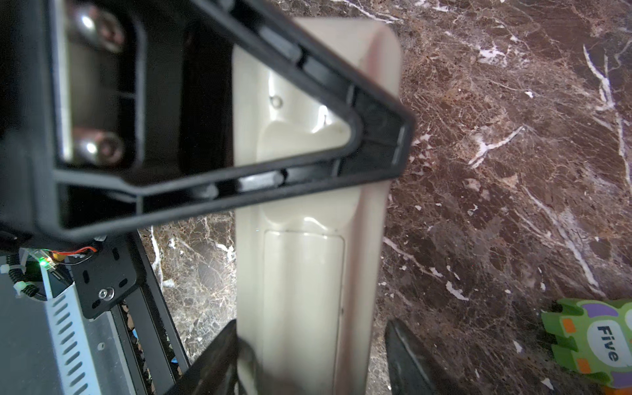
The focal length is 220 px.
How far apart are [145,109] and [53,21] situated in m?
0.017

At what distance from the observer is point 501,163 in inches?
9.03

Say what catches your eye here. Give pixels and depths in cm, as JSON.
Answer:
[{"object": "cover", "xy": [304, 300], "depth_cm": 6.6}, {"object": "remote", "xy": [308, 219], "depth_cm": 6.3}]

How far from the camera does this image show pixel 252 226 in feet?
0.225

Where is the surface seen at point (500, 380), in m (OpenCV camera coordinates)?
(0.155, 0.136, 0.182)

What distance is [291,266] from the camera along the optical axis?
65 mm

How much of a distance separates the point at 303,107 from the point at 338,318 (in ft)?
0.186

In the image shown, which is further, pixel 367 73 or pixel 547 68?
pixel 547 68

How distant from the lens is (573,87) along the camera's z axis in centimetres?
23.9

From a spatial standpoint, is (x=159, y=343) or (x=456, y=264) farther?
(x=159, y=343)

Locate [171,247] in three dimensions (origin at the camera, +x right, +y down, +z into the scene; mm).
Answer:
(-167, 47, 260)

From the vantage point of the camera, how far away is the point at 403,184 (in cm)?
23.8

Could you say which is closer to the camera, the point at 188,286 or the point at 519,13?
the point at 188,286

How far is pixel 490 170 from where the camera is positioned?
0.229 m

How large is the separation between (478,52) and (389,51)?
308mm

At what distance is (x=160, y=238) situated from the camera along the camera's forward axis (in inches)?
10.46

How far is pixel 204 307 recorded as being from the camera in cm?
23.5

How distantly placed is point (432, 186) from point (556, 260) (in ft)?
0.390
